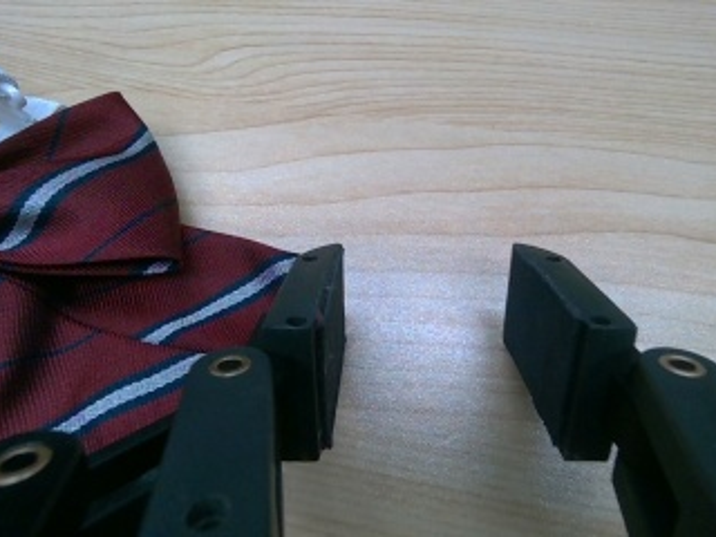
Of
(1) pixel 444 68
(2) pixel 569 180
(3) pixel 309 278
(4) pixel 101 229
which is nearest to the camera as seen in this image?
(3) pixel 309 278

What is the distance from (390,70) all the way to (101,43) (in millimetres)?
100

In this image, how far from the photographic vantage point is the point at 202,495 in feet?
0.16

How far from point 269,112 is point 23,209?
0.232ft

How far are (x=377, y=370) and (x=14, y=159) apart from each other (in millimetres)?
99

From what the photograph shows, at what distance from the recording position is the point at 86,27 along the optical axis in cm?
17.6

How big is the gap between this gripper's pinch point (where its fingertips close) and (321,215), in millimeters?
37

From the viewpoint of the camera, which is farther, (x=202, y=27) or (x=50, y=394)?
(x=202, y=27)

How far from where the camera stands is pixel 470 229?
0.13m

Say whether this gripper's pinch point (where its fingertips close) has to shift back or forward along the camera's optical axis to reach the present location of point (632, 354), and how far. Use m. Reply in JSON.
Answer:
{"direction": "back", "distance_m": 0.044}

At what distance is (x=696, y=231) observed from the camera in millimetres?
122

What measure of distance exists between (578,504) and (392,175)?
9.1 cm

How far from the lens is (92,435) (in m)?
0.10

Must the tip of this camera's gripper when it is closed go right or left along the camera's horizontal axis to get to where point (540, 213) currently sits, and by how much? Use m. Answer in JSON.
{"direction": "right", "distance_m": 0.033}

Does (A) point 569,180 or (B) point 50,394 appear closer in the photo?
(B) point 50,394

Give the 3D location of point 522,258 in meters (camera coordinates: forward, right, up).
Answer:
(0.089, 0.031, 0.002)

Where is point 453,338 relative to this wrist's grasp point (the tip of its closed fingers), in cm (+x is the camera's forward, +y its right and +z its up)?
(0.0, 0.7, -1.0)

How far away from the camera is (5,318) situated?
4.03 inches

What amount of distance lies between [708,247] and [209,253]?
126 mm

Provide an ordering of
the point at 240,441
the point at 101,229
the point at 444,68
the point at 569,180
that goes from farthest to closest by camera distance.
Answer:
the point at 444,68 > the point at 569,180 > the point at 101,229 > the point at 240,441

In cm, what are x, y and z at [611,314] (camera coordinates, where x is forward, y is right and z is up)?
(7.0, 3.8, -0.7)

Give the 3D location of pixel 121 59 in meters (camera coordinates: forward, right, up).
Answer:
(0.166, -0.078, 0.070)

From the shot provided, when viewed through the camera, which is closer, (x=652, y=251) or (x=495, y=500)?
(x=495, y=500)

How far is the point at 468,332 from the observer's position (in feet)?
0.37

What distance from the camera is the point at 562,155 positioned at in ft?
0.45

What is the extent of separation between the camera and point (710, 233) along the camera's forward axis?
122 mm

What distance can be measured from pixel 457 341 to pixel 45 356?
3.46 inches
